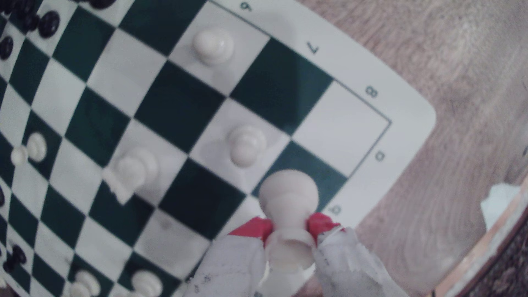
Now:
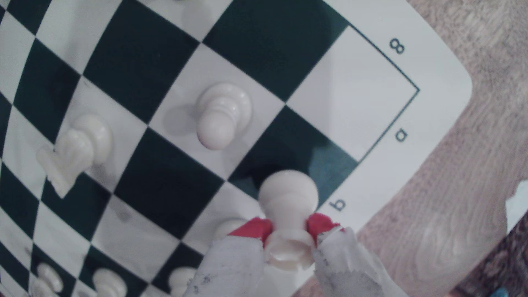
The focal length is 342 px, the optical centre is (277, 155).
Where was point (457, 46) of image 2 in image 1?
[421, 85]
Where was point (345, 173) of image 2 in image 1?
[338, 186]
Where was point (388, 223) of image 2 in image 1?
[377, 223]
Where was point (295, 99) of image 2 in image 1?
[298, 134]
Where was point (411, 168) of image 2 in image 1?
[389, 181]
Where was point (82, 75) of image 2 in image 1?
[132, 118]
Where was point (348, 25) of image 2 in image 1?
[333, 80]
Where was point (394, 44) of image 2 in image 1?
[369, 90]
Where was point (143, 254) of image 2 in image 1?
[181, 257]
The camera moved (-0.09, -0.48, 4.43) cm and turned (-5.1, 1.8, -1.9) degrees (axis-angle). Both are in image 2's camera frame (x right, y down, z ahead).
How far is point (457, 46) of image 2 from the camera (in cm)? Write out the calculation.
Match in image 1: (421, 85)
Lens distortion: too large to triangulate
Estimated depth ≈ 11.0 cm
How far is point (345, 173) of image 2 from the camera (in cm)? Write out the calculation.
Match in image 1: (338, 186)
Lens distortion: small
With the camera's turn undone = (338, 186) rotated by (5.1, -1.8, 1.9) degrees = (326, 157)
Parallax in x = 326 − 345 = -19 px
Pixels from centre = 326 − 277 = 49 px
Depth = (focal length × move right − pixels from centre × move ahead) / parallax = (342 × (-0.09) − 49 × 4.43) / (-19) = (-30.78 − 217.07) / (-19) = -247.85 / (-19) = 13.0 cm
